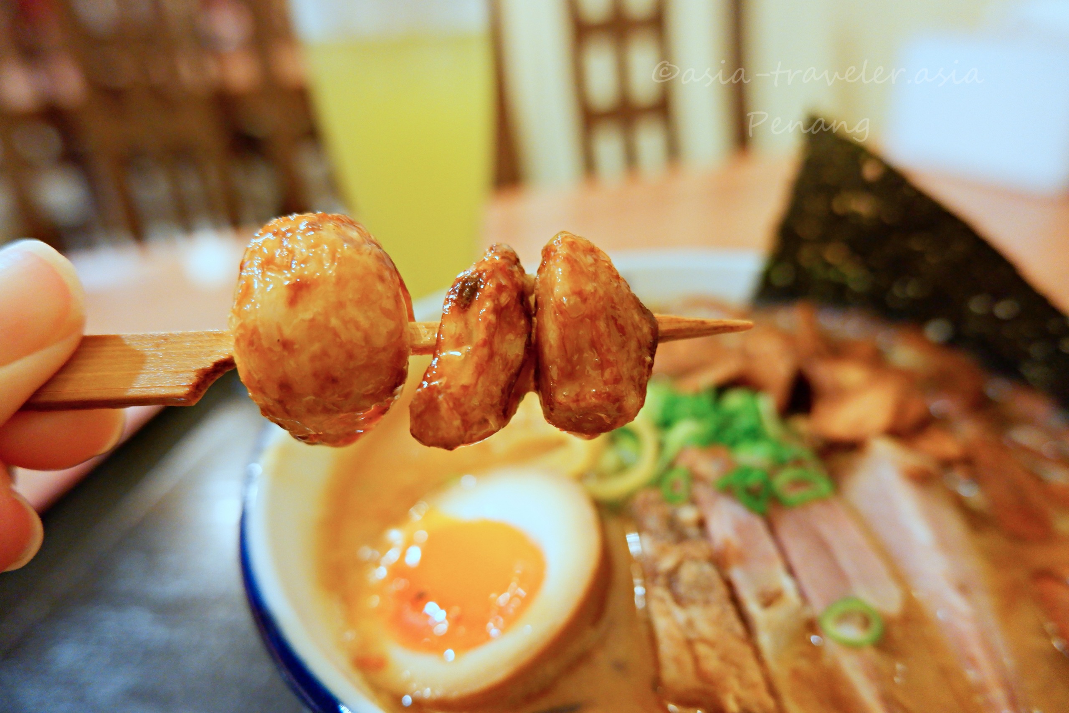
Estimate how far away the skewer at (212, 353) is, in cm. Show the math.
Opposite edges: (68, 358), (744, 331)
Real size: about 9.0 cm
Size in pixels = sqrt((744 - 68)^2 + (358 - 331)^2) = 677 px
Focal length: about 680 px
Distance from the camera = focal length * real size / size in pixels = 680 * 9.0 / 677 = 9.0 cm
